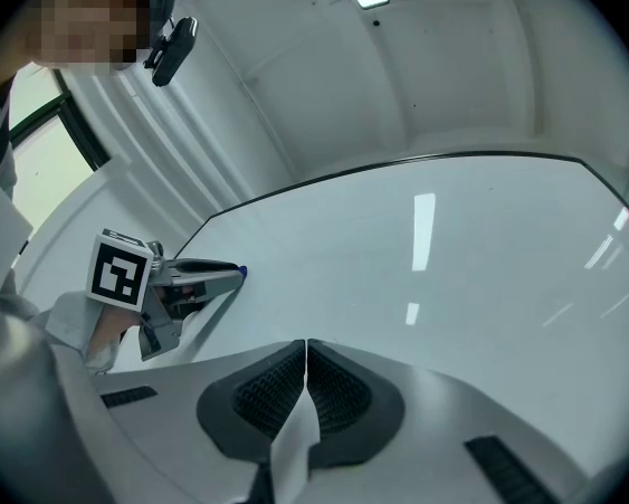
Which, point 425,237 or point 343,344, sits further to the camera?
point 425,237

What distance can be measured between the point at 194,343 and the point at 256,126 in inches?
82.73

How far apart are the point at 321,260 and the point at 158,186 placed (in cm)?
134.9

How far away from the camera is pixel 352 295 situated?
165mm

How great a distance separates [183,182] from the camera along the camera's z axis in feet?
3.301

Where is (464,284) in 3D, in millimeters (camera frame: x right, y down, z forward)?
(134, 28, 122)

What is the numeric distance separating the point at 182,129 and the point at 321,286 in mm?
1139

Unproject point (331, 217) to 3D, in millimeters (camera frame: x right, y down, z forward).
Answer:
(28, -57, 277)

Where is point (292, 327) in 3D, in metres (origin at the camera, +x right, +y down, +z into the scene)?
(-0.023, 0.079, 0.166)

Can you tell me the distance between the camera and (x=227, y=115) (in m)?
1.258

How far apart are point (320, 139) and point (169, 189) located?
5.247ft

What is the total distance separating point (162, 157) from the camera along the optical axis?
84.7cm

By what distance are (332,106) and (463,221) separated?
1925mm

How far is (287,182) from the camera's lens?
200.9cm

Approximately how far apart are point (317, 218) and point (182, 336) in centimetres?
31.1

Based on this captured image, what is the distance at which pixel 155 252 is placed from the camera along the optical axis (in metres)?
0.162

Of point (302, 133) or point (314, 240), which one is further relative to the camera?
point (302, 133)

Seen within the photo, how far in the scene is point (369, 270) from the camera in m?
0.177

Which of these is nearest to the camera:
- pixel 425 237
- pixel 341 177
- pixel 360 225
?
pixel 425 237

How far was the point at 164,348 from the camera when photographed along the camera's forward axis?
146mm

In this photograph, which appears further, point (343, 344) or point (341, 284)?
point (341, 284)

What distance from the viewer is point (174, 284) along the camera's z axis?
0.495ft

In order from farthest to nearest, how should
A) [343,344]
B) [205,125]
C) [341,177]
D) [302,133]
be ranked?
[302,133] → [205,125] → [341,177] → [343,344]
